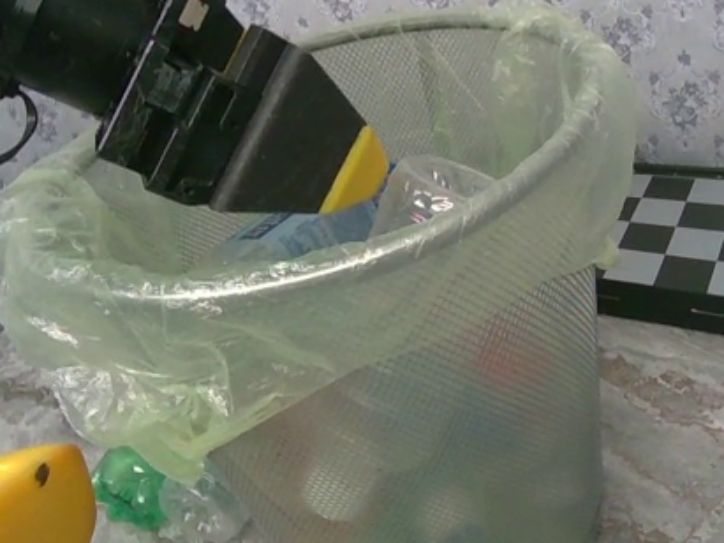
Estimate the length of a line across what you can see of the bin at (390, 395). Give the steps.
True size ≈ 25.0 cm
Edges: (4, 321), (594, 321)
Size in the image = 594 - 4 = 590 px
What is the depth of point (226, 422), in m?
0.248
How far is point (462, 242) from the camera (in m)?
0.223
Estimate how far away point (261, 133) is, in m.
0.221
